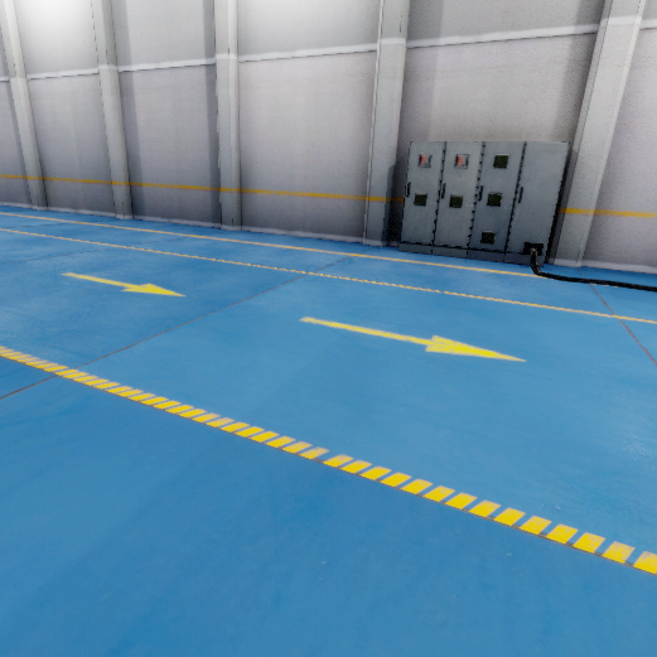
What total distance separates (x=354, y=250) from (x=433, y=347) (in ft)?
17.3

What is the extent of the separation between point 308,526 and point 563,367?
8.60ft

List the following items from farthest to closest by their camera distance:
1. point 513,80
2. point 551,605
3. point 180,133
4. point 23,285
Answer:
point 180,133 → point 513,80 → point 23,285 → point 551,605

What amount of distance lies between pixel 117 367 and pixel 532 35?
8.75m

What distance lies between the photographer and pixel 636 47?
668 centimetres

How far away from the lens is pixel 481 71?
25.1 feet

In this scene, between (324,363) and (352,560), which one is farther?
(324,363)

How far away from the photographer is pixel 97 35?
10586mm

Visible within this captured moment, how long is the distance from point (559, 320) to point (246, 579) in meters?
4.29

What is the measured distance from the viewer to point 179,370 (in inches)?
116

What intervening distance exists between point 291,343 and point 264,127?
8113 millimetres

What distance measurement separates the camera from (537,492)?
1942 millimetres

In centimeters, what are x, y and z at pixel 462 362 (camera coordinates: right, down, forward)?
(109, 27, 331)

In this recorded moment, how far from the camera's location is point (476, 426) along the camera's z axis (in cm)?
244

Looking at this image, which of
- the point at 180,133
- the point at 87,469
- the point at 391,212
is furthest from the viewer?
the point at 180,133

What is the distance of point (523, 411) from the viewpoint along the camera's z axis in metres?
2.63

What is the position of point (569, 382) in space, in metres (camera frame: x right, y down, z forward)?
(1.81, 0.40, 3.06)

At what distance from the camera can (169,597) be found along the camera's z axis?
1.38 m

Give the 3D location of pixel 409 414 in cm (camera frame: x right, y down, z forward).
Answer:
(50, 53, 253)

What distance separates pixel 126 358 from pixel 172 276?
2.76 meters

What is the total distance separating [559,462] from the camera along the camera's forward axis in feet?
7.10

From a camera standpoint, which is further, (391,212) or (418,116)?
(391,212)

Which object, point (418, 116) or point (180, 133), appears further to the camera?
point (180, 133)
